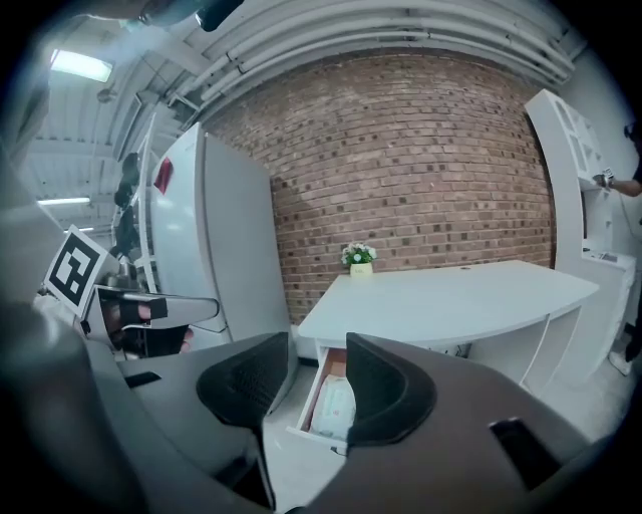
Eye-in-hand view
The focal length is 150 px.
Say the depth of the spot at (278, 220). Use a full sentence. From where the picture was taken, the spot at (278, 220) is about 100.1 centimetres away.
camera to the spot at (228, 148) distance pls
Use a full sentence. In this image, the depth of the spot at (228, 148) is roughly 55.5 centimetres.
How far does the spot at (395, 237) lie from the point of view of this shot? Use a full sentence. From the viewpoint of this photo, the spot at (395, 237) is 81.3 centimetres away.
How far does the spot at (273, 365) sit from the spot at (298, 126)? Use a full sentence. A string stretched from the spot at (298, 126) to the spot at (273, 365) would measure 124.0 centimetres.
